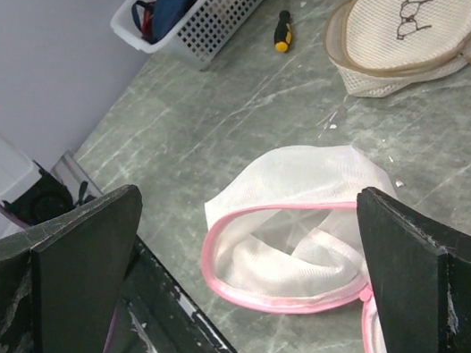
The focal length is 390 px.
How far in front of the tool tip does the bag located at (413, 29) sit along the gripper's pointing direction, ignoring sideways offset?
(A) 298mm (B) 118mm (C) 188mm (D) 74mm
(A) 298mm
Would you need to slide right to line up with the bag located at (413, 29)?
(A) No (B) Yes
(B) Yes
